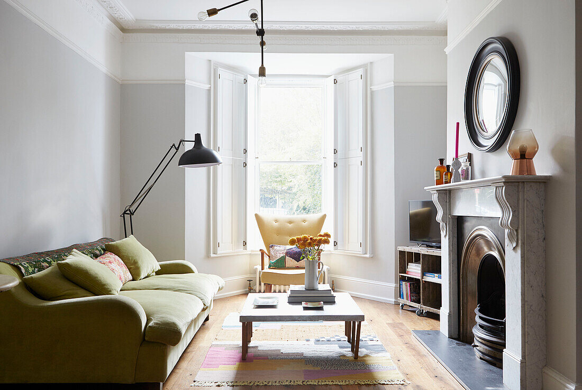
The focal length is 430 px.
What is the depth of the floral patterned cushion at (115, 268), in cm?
350.5
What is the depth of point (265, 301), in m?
3.207
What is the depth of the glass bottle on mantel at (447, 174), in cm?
356.1
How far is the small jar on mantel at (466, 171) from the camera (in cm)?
336.7
